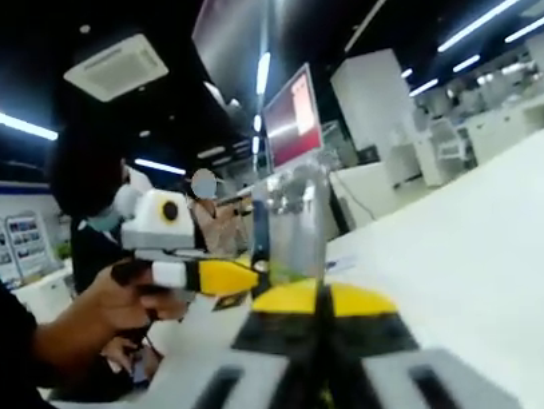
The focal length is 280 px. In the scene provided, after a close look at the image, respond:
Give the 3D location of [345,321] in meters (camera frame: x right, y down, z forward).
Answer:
(0.023, 0.040, 0.087)

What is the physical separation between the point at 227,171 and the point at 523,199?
5.904 meters

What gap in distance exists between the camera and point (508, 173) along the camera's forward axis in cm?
46.1

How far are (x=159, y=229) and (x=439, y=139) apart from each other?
358.5 cm

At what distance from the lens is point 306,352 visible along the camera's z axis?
0.235 ft

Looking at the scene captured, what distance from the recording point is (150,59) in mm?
2485

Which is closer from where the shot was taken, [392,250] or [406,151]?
[392,250]

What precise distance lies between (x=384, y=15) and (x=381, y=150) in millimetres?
2305

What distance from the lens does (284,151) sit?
89.1 cm

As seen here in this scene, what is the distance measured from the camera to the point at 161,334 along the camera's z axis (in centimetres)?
40.9

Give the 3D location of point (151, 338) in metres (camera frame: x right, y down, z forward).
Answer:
(-0.207, 0.226, 0.399)

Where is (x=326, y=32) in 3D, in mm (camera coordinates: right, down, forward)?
(736, -2536, 3542)

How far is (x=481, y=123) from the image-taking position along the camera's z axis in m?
2.143

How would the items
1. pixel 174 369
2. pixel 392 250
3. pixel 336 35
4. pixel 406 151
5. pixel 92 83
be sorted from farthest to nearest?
1. pixel 406 151
2. pixel 336 35
3. pixel 92 83
4. pixel 392 250
5. pixel 174 369

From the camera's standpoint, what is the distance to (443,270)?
0.297 metres

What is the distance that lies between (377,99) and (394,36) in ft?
4.135

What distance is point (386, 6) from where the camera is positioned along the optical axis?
2972 mm

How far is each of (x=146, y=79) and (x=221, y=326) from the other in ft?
10.840

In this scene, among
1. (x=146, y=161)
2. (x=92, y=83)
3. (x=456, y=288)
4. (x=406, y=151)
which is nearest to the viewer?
(x=456, y=288)

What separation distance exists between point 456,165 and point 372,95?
7.211ft

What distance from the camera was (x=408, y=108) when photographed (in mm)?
4459

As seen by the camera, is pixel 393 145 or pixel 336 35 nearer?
pixel 336 35

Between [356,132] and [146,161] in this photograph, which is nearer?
[356,132]
